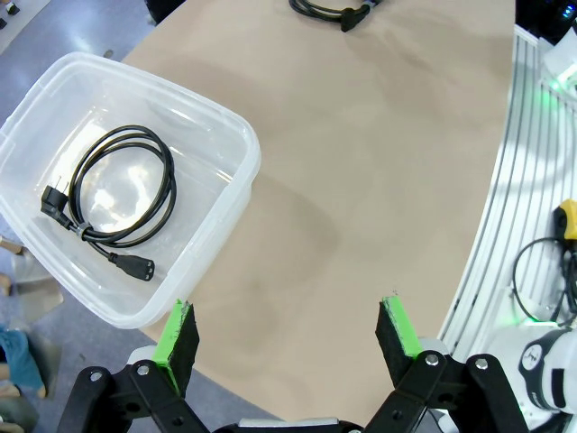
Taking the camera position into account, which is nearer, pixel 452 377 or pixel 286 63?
pixel 452 377

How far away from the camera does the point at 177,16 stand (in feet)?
1.58

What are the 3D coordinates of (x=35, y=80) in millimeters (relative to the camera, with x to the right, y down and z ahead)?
(-1727, -970, 1594)

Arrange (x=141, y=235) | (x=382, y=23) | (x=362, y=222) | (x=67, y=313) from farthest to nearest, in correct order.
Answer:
(x=67, y=313) → (x=382, y=23) → (x=362, y=222) → (x=141, y=235)

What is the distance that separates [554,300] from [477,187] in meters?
0.34

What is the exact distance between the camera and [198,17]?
1.570ft

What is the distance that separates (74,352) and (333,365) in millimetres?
1360

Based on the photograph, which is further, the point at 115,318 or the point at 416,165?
the point at 416,165

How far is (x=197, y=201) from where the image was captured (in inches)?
14.43

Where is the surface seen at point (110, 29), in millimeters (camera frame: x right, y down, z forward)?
(-1199, -1303, 1696)

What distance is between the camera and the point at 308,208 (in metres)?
0.37

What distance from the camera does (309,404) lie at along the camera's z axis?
309 mm

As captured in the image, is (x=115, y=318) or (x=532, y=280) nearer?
(x=115, y=318)

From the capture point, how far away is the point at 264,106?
0.41 metres

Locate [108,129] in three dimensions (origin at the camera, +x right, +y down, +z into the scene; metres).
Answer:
(-0.252, -0.131, 0.397)

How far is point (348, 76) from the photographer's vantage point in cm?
43.1

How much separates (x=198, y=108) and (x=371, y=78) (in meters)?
0.27

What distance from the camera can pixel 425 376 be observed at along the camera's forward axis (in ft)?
0.28

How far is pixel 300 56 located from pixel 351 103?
0.11m

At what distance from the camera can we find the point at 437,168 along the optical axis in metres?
0.39

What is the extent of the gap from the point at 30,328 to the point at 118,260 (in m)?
1.45

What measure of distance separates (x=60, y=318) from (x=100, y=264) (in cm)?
125.2

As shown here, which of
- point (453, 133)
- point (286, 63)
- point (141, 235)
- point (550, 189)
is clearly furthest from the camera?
point (550, 189)
